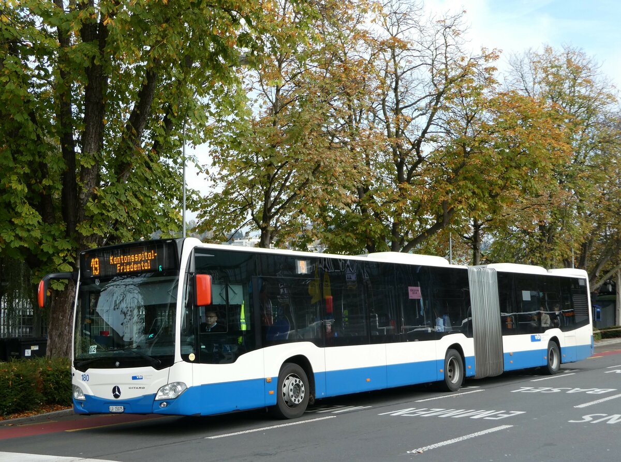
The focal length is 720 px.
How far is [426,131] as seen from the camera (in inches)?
1101

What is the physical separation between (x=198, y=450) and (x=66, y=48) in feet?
30.7

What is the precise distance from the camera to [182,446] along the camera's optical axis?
32.2 ft

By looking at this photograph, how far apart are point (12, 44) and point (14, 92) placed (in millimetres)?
2312

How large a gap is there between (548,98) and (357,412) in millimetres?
30644

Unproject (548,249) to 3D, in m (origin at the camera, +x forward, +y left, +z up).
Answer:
(36.78, -12.20, -0.96)

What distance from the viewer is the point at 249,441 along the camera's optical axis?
32.9ft

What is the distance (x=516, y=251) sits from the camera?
38125 mm

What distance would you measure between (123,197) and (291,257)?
4.98 meters

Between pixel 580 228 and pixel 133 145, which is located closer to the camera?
pixel 133 145

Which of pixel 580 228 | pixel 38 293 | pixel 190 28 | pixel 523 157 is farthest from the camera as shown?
pixel 580 228

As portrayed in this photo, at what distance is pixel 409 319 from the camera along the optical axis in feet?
52.1

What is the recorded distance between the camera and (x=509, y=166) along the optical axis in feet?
87.6

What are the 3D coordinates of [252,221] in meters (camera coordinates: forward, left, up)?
(25.89, 2.10, 0.34)

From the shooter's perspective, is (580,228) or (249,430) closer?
(249,430)

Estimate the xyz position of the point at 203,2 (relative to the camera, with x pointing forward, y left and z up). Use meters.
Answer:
(13.87, 2.07, 4.42)

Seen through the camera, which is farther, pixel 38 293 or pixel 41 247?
pixel 41 247

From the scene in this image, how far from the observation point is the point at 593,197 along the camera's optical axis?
37.2 m

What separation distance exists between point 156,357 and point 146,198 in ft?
23.5

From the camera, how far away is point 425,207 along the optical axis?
27.3m

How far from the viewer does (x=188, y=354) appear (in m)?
10.7

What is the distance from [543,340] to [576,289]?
308 centimetres

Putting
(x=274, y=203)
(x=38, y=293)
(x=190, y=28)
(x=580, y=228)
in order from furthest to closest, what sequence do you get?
(x=580, y=228) > (x=274, y=203) > (x=190, y=28) > (x=38, y=293)
